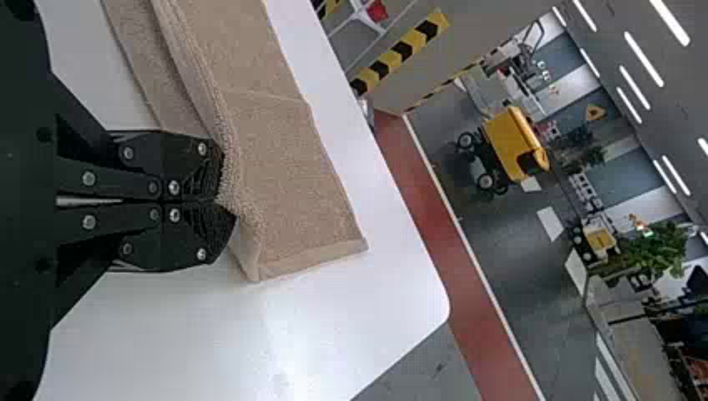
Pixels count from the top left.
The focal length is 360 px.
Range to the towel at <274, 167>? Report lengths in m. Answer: 0.375 m or so.
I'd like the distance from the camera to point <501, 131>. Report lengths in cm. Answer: 387.0 cm or so.
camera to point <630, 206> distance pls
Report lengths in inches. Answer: About 477.9 in from the camera.
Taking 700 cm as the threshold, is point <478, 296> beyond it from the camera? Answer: no
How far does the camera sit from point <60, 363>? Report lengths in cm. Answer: Looks like 19.4 cm.
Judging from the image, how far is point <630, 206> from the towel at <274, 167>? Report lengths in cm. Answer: Somewhere around 1496.2 cm.
